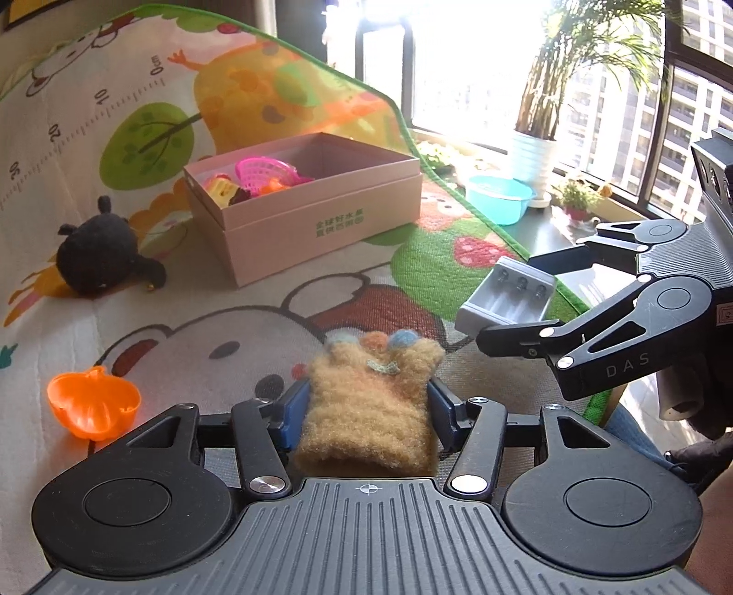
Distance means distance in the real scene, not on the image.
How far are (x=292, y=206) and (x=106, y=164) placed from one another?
379 mm

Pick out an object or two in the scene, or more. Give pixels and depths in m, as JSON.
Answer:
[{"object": "charger", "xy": [506, 300], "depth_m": 0.204}]

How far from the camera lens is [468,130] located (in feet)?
7.595

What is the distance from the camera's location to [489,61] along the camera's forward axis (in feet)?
6.201

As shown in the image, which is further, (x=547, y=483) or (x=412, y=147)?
(x=412, y=147)

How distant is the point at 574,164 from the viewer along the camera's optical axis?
173.9 cm

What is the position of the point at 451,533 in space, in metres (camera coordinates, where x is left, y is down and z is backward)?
(-0.014, 0.039, -0.047)

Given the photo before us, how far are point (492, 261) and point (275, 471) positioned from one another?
0.270 m

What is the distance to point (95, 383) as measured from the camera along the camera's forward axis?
15.4 centimetres

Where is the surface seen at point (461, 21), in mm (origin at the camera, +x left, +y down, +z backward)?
(-695, -2077, -1825)

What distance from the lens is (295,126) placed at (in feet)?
1.604

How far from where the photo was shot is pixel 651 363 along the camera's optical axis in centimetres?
9.4

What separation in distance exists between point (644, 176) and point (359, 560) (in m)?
2.156

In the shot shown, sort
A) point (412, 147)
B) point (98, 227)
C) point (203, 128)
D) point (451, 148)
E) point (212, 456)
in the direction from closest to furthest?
point (212, 456) < point (98, 227) < point (203, 128) < point (412, 147) < point (451, 148)

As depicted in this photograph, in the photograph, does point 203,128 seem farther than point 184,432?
Yes

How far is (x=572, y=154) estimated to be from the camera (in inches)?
67.66

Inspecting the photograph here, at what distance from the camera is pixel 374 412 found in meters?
0.119

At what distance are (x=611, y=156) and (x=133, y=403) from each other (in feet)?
7.568
